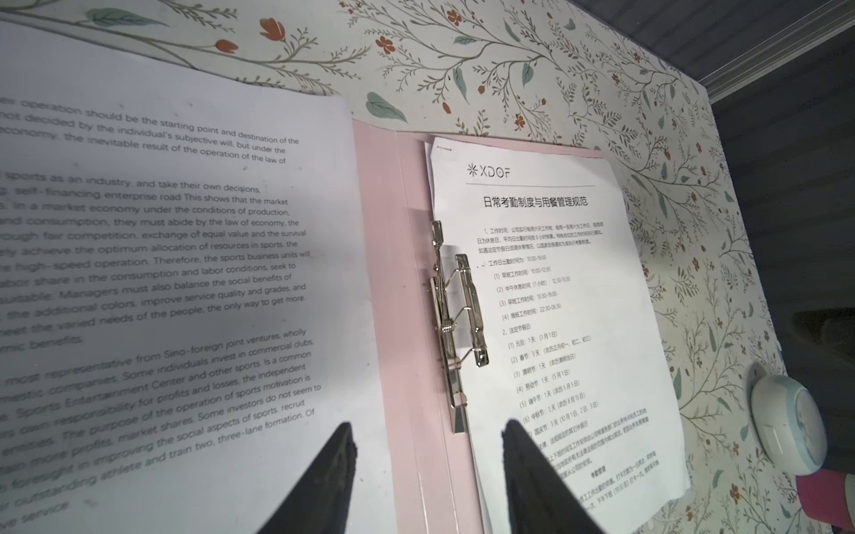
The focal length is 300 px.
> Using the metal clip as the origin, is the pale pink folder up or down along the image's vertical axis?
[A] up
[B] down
B
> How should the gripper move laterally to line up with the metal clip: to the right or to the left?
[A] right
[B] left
A
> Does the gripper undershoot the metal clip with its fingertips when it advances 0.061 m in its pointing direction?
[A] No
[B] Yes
B
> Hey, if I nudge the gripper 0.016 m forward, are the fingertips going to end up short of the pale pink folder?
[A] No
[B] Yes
B
